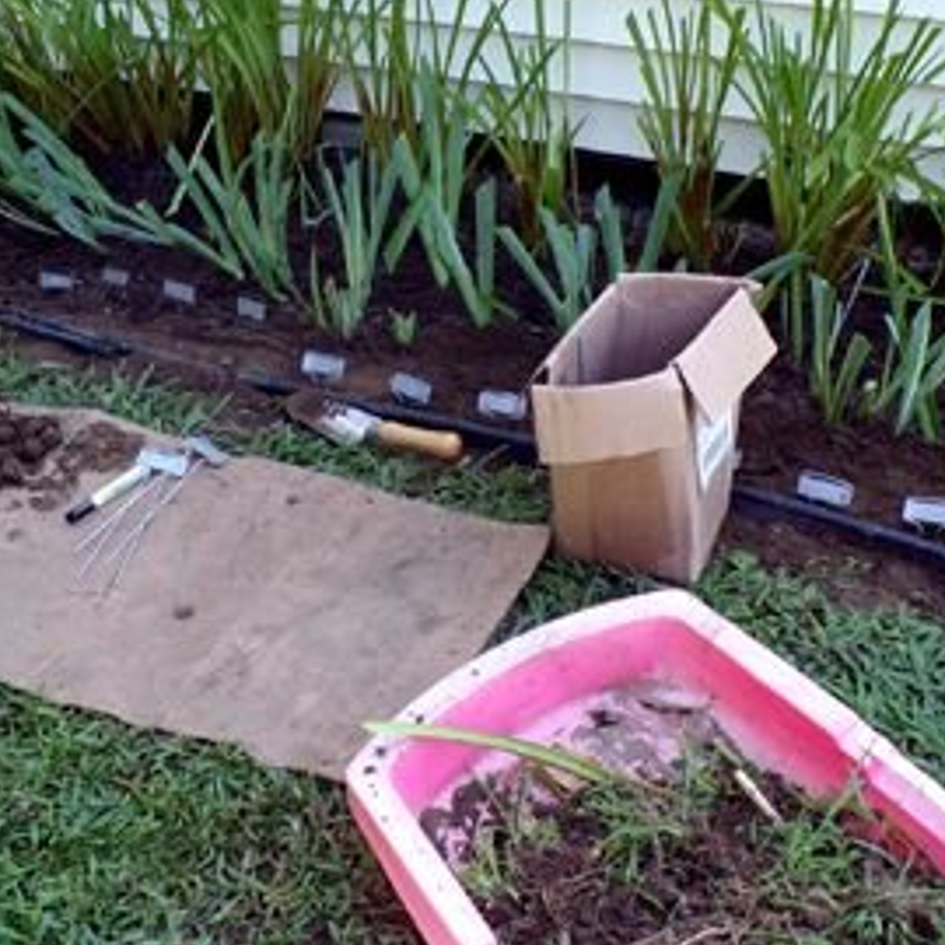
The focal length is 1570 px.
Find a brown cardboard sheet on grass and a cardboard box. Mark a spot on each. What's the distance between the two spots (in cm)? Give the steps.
Brown cardboard sheet on grass: pixel (183, 607), depth ≈ 173.0 cm
Cardboard box: pixel (649, 421), depth ≈ 148.9 cm
Gap across the image ≈ 50.8 cm
Depth gap = 173.0 − 148.9 = 24.1 cm
Straight-line distance = √(gap across the image² + depth gap²) = √(50.8² + 24.1²) = 56.2 cm
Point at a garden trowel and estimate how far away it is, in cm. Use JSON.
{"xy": [369, 428], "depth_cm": 193.6}
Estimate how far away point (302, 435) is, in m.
1.97
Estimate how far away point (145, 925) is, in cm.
143.2
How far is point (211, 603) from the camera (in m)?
1.73
